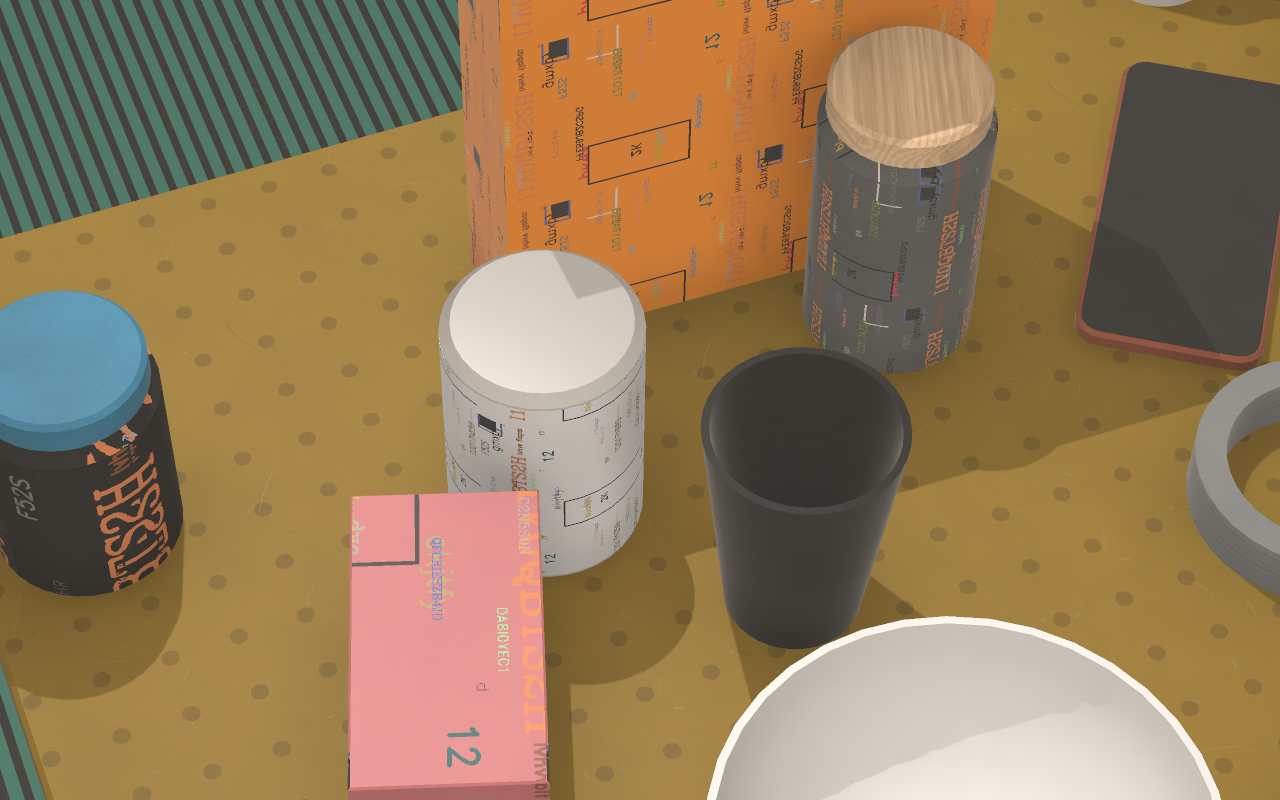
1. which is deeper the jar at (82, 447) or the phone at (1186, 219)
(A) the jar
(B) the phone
(B)
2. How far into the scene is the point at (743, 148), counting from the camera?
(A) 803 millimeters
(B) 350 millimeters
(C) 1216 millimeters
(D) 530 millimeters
(C)
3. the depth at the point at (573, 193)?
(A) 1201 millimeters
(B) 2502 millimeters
(A)
